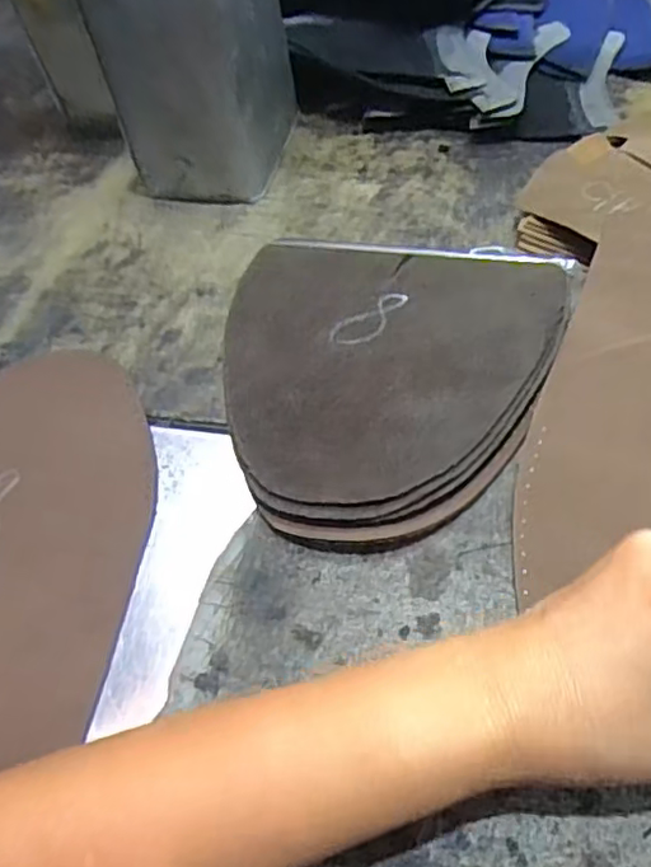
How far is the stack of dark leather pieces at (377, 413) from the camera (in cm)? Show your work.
Edge pixels: (224, 326), (566, 326)
Physical size ≈ 16.4 cm
Apparent size = 566 - 224 = 342 px
Focal length ≈ 720 px
Distance from the camera = focal length · physical size / apparent size = 720 · 16.4 / 342 = 34.5 cm
